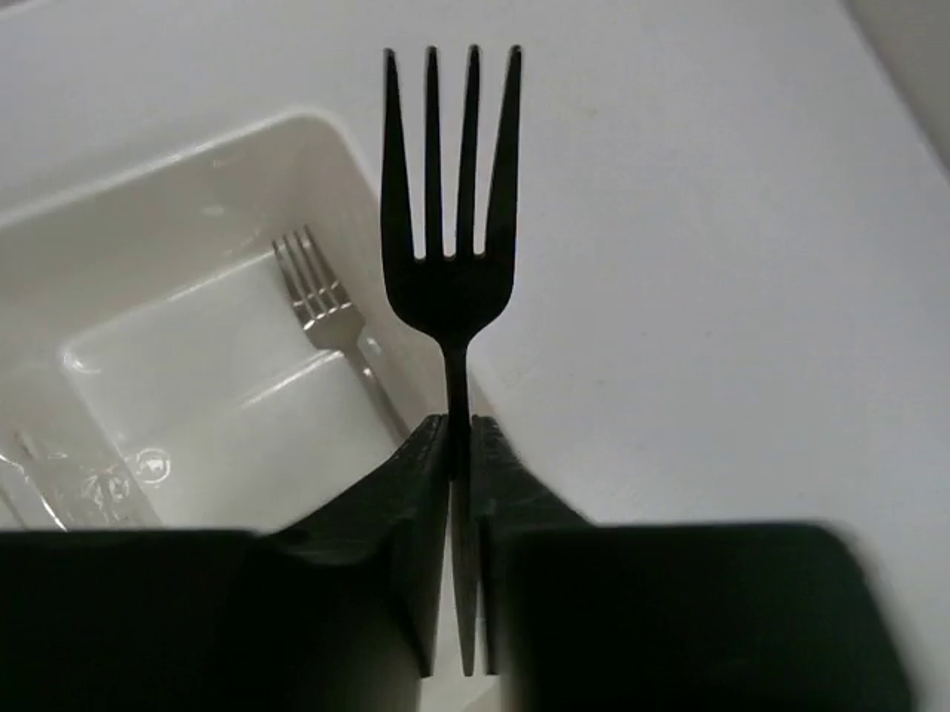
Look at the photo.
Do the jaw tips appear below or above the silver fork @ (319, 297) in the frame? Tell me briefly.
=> The jaw tips appear below the silver fork @ (319, 297) in the frame.
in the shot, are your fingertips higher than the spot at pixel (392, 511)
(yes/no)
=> Yes.
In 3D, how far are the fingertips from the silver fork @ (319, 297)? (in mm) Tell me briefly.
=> 150 millimeters, roughly.
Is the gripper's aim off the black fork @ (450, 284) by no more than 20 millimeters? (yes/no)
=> no
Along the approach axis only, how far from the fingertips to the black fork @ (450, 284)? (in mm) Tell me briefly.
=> 7 millimeters forward.
